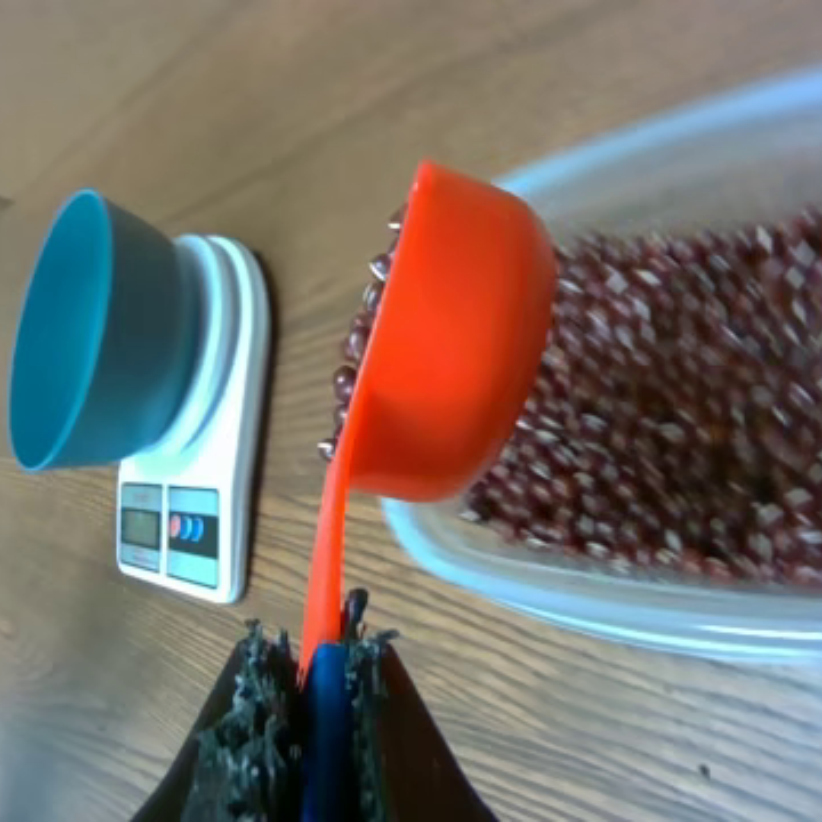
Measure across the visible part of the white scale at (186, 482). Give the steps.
Physical size ≈ 21.2 cm
Edge pixels: (175, 590), (213, 236)
Apparent size = √((213 - 175)² + (590 - 236)²) = 356 px
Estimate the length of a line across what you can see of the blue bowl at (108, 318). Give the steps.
Physical size ≈ 13.9 cm
Edge pixels: (86, 464), (128, 212)
Apparent size = √((128 - 86)² + (464 - 212)²) = 255 px
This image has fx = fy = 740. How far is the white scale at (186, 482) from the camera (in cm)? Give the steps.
Depth = focal length · physical size / apparent size = 740 · 21.2 / 356 = 44.1 cm
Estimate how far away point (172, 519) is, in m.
0.452
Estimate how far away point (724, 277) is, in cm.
19.6
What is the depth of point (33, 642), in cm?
66.3
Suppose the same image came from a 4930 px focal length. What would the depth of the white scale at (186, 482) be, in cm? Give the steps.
Depth = focal length · physical size / apparent size = 4930 · 21.2 / 356 = 293.6 cm
